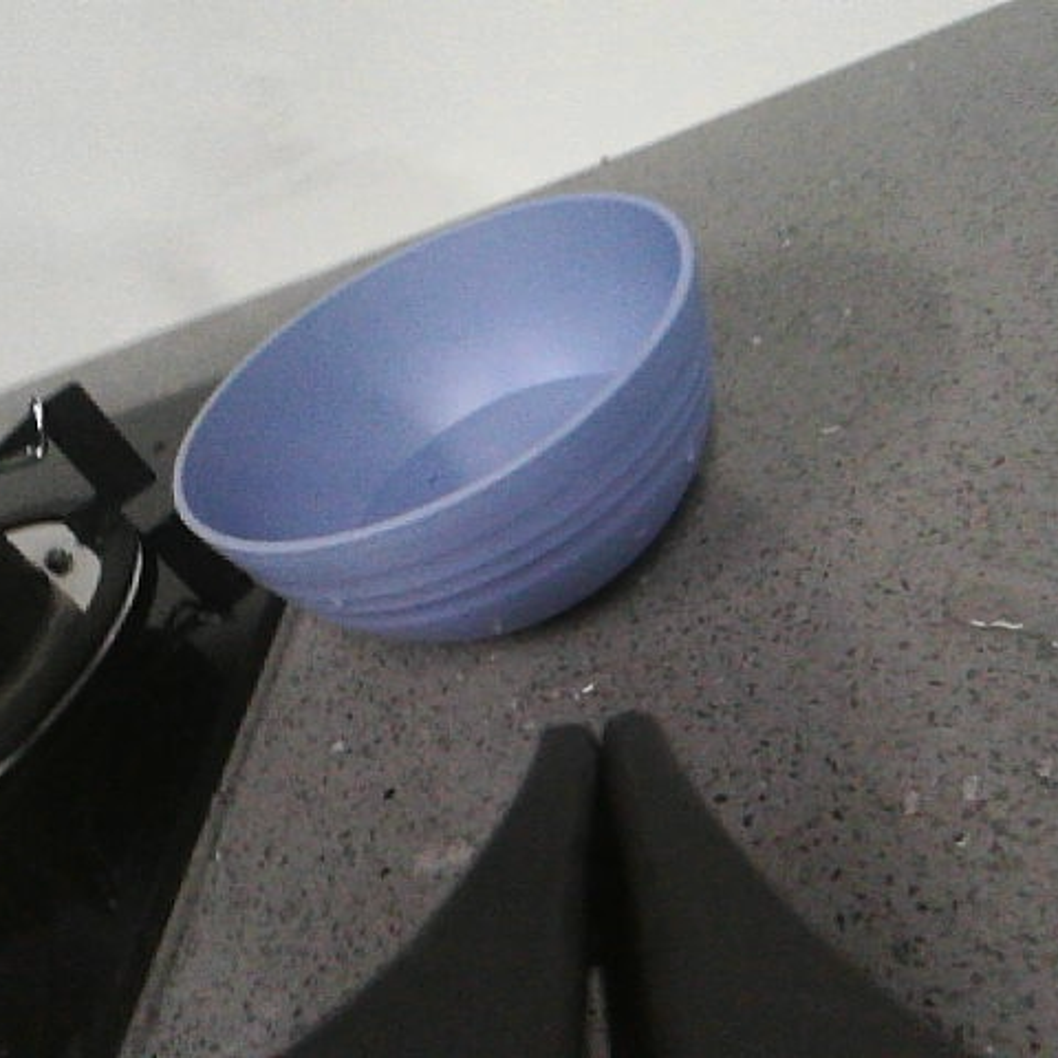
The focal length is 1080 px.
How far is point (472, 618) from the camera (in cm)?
25.2
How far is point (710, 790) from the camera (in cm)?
23.5
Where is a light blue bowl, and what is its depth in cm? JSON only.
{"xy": [470, 435], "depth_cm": 34.9}
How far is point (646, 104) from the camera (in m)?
0.523
